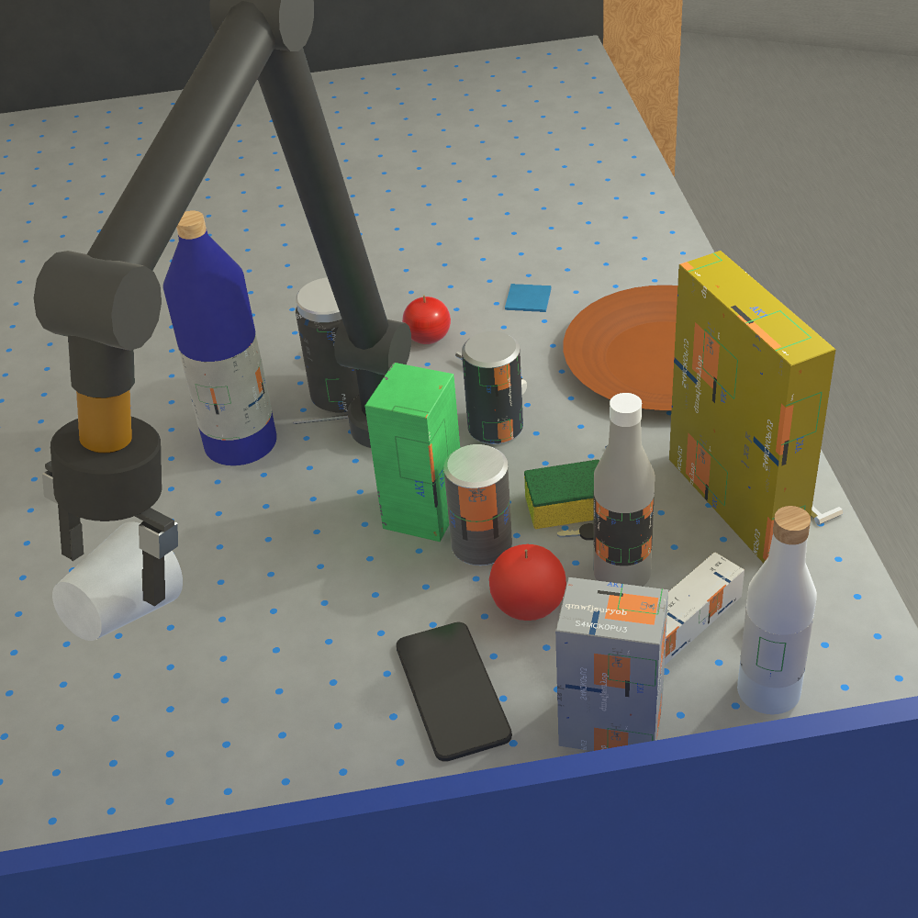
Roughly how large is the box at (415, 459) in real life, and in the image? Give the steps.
Real span ≈ 19.4 cm
Endpoints: (407, 365), (422, 537)
Span in pixels = √((422 - 407)² + (537 - 365)²) = 173 px
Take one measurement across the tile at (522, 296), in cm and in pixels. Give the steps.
Real span ≈ 5.4 cm
Endpoints: (508, 296), (548, 298)
Span in pixels = √((548 - 508)² + (298 - 296)²) = 40 px
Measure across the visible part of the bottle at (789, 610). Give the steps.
Real span ≈ 5.9 cm
Endpoints: (746, 605), (814, 614)
Span in pixels = √((814 - 746)² + (614 - 605)²) = 69 px
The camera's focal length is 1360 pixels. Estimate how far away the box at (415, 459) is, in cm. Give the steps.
Depth = focal length · real span / span in pixels = 1360 · 19.4 / 173 = 152.5 cm
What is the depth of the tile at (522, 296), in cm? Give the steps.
Depth = focal length · real span / span in pixels = 1360 · 5.4 / 40 = 183.6 cm
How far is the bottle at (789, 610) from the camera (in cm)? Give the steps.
Depth = focal length · real span / span in pixels = 1360 · 5.9 / 69 = 116.3 cm
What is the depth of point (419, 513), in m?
1.467
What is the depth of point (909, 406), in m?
2.678
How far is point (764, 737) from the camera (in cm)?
101.2
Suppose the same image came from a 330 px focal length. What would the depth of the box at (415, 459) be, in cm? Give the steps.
Depth = focal length · real span / span in pixels = 330 · 19.4 / 173 = 37.0 cm
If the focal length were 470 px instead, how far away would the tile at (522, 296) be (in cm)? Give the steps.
Depth = focal length · real span / span in pixels = 470 · 5.4 / 40 = 63.5 cm
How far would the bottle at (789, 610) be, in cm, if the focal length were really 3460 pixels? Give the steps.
Depth = focal length · real span / span in pixels = 3460 · 5.9 / 69 = 295.9 cm
